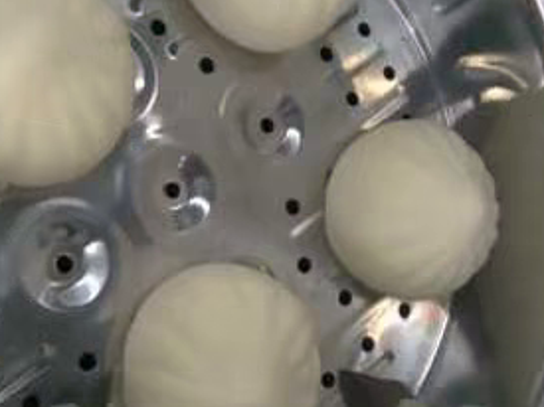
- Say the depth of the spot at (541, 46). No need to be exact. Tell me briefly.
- Maybe 11 inches.
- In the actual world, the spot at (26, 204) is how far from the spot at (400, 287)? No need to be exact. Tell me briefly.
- It comes to 6 inches.
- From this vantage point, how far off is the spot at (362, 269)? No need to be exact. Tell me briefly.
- Maybe 11 inches.
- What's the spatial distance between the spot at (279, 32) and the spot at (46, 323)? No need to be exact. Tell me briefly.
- The distance is about 6 inches.
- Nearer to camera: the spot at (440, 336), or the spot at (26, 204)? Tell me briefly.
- The spot at (26, 204) is the nearer one.
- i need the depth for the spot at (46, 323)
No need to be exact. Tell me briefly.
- Depth: 9 inches.
